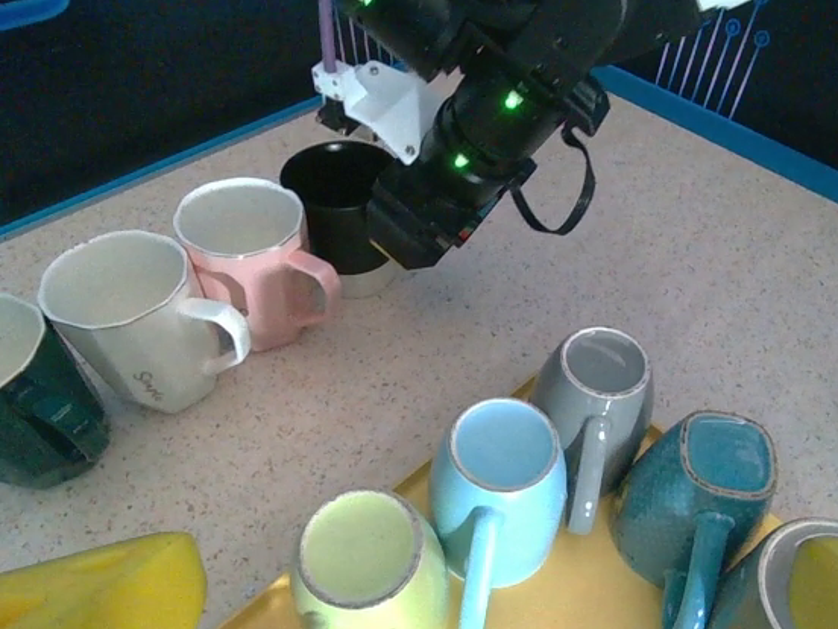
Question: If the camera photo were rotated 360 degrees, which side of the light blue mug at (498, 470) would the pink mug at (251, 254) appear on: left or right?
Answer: left

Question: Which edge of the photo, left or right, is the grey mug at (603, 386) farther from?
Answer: left

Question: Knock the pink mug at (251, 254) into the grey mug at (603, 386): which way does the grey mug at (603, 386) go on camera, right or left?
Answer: right

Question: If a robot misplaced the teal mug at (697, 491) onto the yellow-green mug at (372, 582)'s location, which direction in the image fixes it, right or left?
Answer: right

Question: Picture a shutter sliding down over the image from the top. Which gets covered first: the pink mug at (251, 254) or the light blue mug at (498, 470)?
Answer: the pink mug

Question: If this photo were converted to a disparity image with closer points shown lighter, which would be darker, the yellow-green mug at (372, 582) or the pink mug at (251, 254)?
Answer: the pink mug

